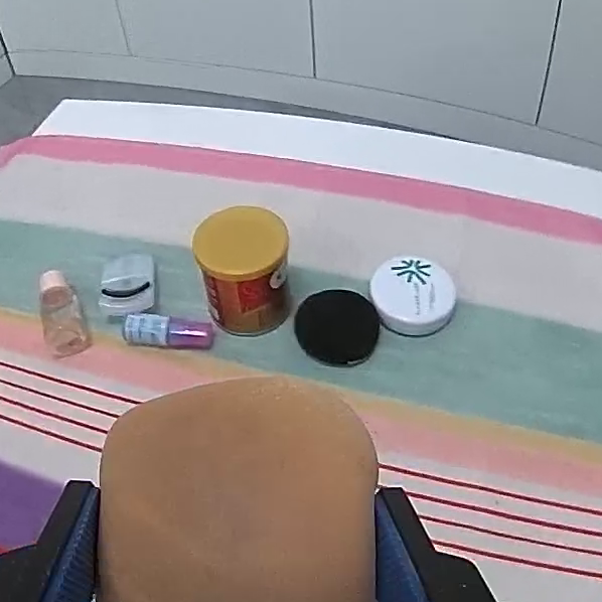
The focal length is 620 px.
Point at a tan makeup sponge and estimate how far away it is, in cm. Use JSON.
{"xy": [239, 524], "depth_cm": 10.9}
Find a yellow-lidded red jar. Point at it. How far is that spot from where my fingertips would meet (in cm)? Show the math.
Where the fingertips would meet: pixel (233, 510), depth ~ 12.9 cm
Yellow-lidded red jar: pixel (239, 248), depth ~ 36.0 cm
Ahead = object depth - fingertip depth = 36.0 - 12.9 = 23.1 cm
Right of the fingertips ~ 0.5 cm
Down from the fingertips ~ -9.0 cm
Distance = sqrt(ahead**2 + right**2 + down**2) = sqrt(23.1**2 + 0.5**2 + (-9.0)**2) = 24.8 cm
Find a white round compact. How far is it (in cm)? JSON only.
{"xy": [413, 293], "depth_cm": 38.2}
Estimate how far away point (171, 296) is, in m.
0.426
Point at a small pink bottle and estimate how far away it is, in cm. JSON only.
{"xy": [65, 329], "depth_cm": 40.9}
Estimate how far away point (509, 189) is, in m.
0.448
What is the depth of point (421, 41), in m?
1.044
